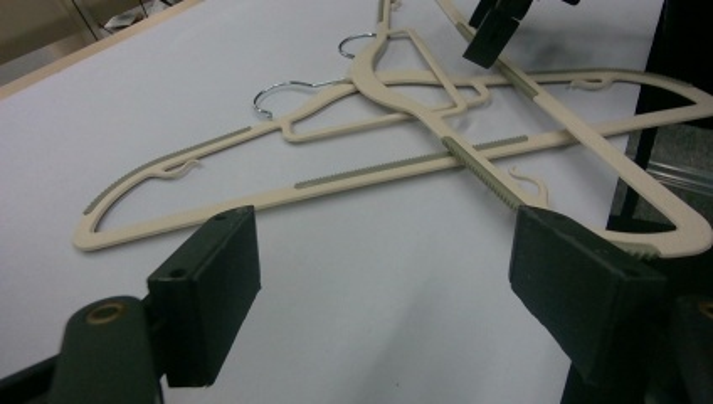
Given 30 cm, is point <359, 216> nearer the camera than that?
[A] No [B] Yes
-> [B] Yes
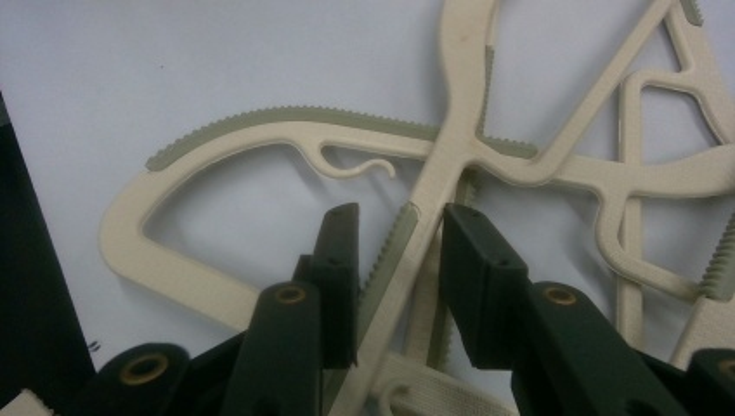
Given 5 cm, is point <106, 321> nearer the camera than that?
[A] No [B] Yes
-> [A] No
